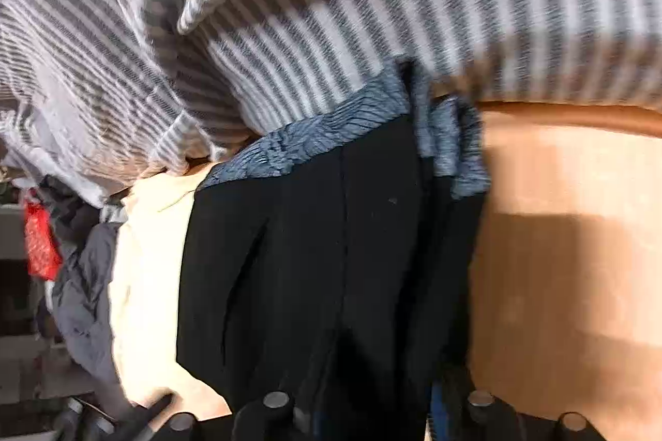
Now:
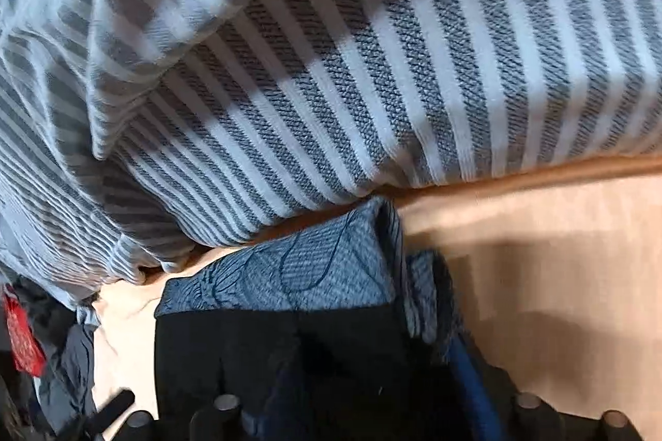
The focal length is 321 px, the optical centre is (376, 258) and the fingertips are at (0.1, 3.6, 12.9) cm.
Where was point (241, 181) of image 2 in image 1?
[330, 62]
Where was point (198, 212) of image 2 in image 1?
[272, 93]
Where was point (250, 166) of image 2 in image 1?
[344, 49]
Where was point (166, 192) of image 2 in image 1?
[243, 70]
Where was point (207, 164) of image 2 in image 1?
[299, 44]
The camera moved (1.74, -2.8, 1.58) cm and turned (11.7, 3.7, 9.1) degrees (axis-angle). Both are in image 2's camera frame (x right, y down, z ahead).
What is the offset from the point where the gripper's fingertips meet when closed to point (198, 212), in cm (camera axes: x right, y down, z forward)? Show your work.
Same point in image 1: (272, 93)
Lens distortion: too large to triangulate
Depth: about 19.5 cm
Right of the camera: about -12.3 cm
Down from the camera: about -3.2 cm
From the fingertips = (right, down, depth) - fingertips = (-12.3, -3.2, 19.5) - (0.1, 3.6, 12.9) = (-12.4, -6.8, 6.6) cm
Between the fingers? no
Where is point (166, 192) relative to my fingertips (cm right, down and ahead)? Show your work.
Same point in image 1: (243, 70)
Lens distortion: too large to triangulate
Depth: about 17.6 cm
Right of the camera: about -14.0 cm
Down from the camera: about -4.4 cm
From the fingertips = (right, down, depth) - fingertips = (-14.0, -4.4, 17.6) - (0.1, 3.6, 12.9) = (-14.1, -8.0, 4.7) cm
Between the fingers? no
